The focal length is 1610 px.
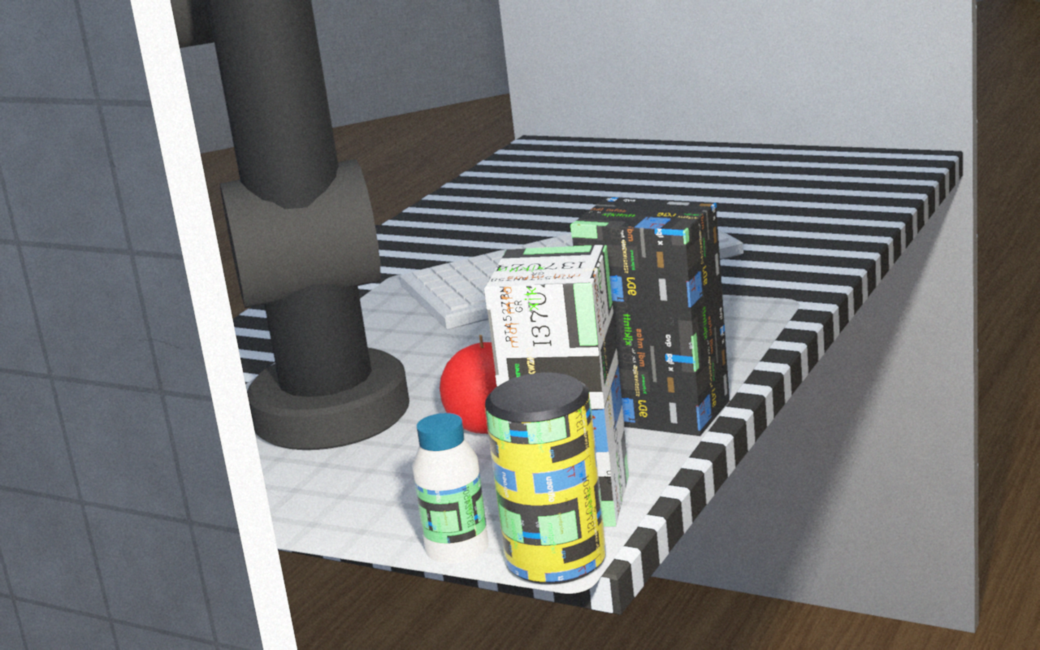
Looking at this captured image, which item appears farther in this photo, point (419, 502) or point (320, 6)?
point (320, 6)

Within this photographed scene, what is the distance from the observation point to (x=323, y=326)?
1.226 metres

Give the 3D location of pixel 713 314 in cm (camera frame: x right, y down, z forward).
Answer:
(14.4, -0.8, 118.9)

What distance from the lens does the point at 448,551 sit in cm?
105.6

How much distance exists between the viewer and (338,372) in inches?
48.95

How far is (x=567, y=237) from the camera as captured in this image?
1.575 metres

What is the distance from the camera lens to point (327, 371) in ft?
4.065

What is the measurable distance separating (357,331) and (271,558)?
1.903 ft

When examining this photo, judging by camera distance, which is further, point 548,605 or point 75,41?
point 548,605

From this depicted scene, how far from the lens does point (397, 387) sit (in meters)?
1.259

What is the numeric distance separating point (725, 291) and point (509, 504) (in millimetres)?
501

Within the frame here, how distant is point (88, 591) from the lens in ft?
2.355

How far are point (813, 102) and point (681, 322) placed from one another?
0.723m

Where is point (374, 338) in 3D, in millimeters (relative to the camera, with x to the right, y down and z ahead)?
(-130, 12, 1435)

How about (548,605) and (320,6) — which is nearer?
(548,605)

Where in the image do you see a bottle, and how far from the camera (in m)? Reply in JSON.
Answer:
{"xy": [448, 491], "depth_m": 1.039}

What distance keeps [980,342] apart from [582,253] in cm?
184.1

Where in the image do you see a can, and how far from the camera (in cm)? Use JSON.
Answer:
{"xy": [546, 477], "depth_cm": 98.7}

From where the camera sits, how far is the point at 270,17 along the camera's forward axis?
1.140 meters
